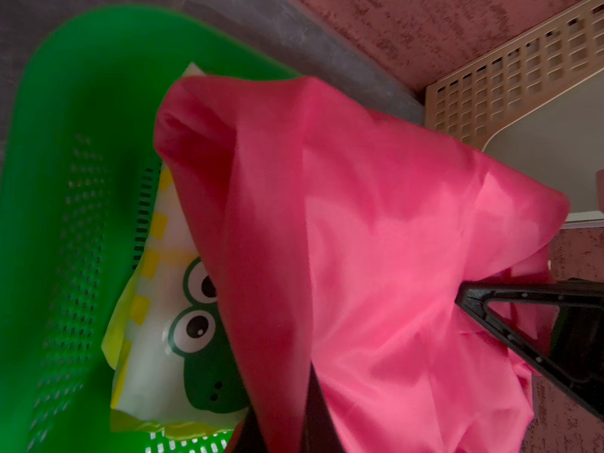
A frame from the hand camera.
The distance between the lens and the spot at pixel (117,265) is 18 cm.
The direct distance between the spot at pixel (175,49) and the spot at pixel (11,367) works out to 15 cm.
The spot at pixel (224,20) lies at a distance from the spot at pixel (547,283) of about 36 cm.
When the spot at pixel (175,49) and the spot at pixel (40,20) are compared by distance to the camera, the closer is the spot at pixel (175,49).
